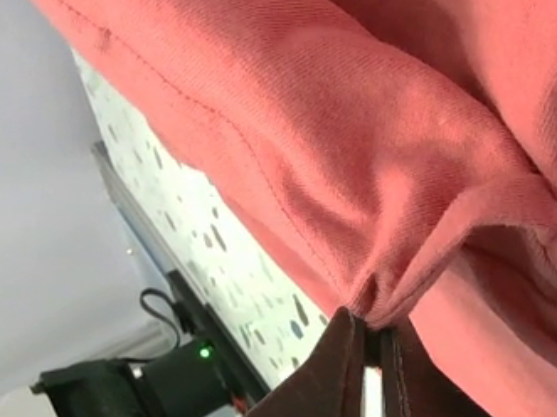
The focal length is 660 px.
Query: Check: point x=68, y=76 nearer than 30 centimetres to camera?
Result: no
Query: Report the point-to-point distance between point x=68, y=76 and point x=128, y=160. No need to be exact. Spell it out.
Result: thirteen centimetres
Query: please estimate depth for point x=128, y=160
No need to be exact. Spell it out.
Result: sixty-one centimetres
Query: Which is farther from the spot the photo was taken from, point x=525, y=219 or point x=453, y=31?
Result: point x=453, y=31
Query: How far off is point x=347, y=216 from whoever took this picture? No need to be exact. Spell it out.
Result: thirteen centimetres
